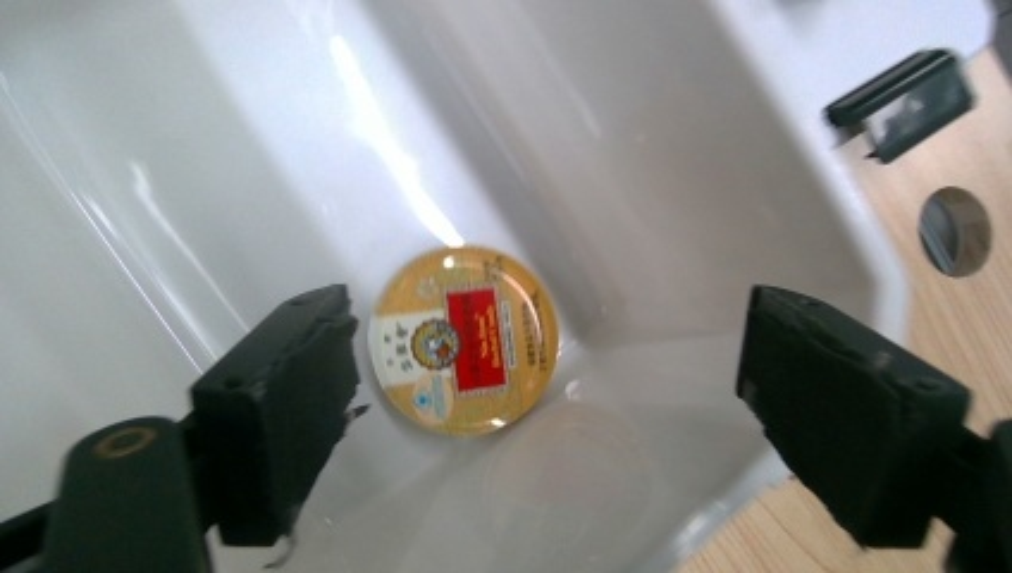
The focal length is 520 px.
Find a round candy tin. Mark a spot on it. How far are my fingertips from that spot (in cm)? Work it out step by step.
Where the fingertips would meet: at (546, 316), depth: about 11.2 cm
Round candy tin: at (466, 325), depth: about 20.1 cm
Ahead = object depth - fingertip depth = 20.1 - 11.2 = 8.9 cm
Right of the fingertips: about -2.4 cm
Down from the fingertips: about 0.9 cm
Total distance = sqrt(ahead^2 + right^2 + down^2) = sqrt(8.9^2 + (-2.4)^2 + 0.9^2) = 9.3 cm
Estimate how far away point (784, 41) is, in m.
0.219
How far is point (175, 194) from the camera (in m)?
0.190
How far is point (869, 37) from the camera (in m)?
0.230
